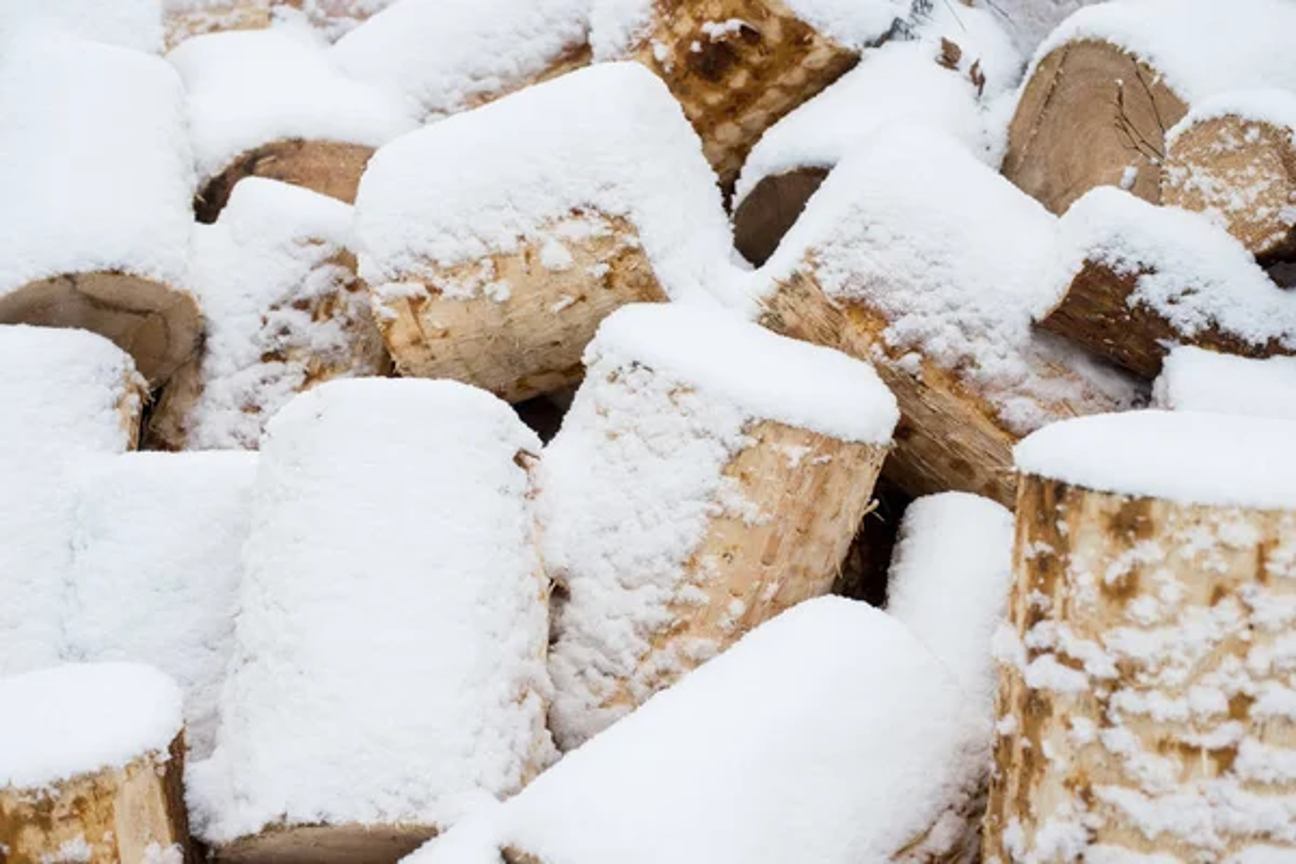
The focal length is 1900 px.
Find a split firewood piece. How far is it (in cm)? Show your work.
Location: (696, 500)
Opposite edges: (554, 733), (791, 340)
Span in the image = √((791 − 554)² + (733 − 340)²) = 459 px
True span ≈ 34.3 cm
Depth = focal length × true span / span in the image = 1900 × 34.3 / 459 = 142.0 cm
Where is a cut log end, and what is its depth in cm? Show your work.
Location: (1089, 126)
Opposite edges: (1009, 178), (1161, 81)
Span in the image = √((1161 − 1009)² + (178 − 81)²) = 180 px
True span ≈ 16.4 cm
Depth = focal length × true span / span in the image = 1900 × 16.4 / 180 = 173.1 cm
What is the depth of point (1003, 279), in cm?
151.1
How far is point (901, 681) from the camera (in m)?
1.267
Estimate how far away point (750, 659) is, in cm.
127.1
